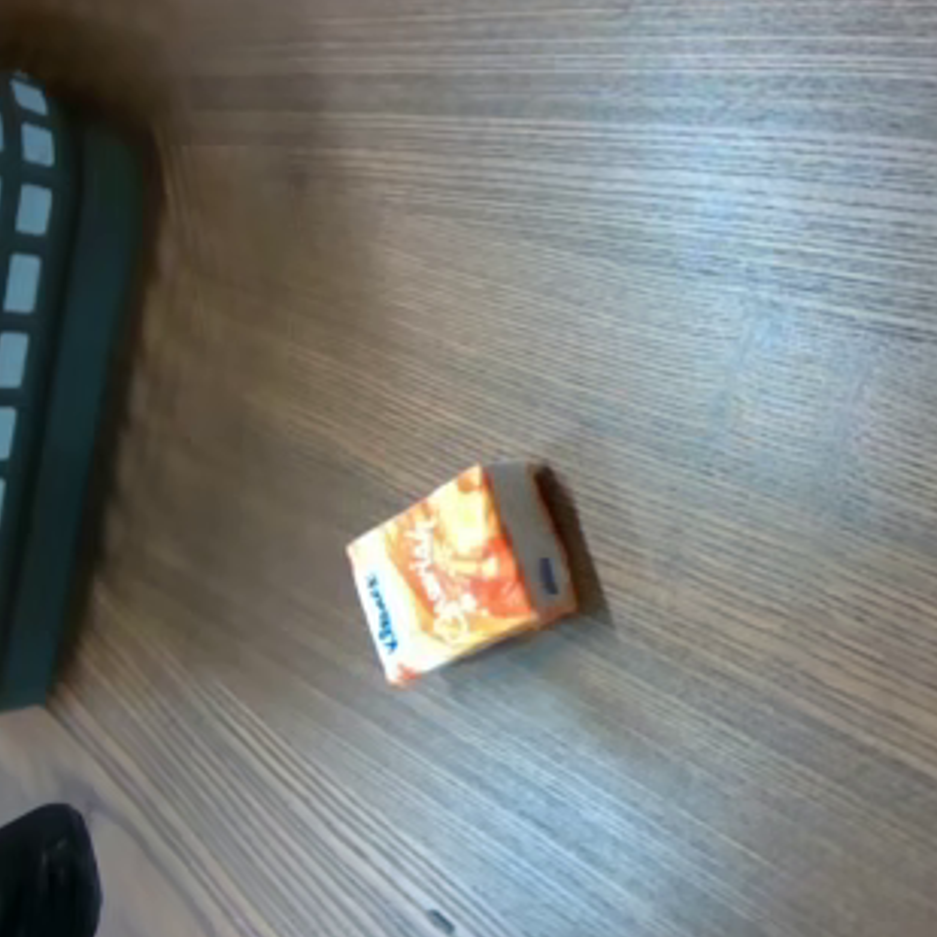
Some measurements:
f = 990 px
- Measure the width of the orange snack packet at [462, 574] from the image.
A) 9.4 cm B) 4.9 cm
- B
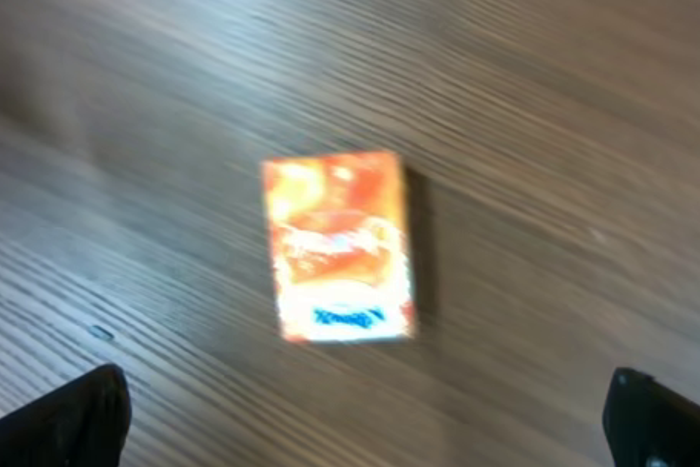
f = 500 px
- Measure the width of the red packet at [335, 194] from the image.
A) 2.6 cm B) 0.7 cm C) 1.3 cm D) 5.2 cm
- D
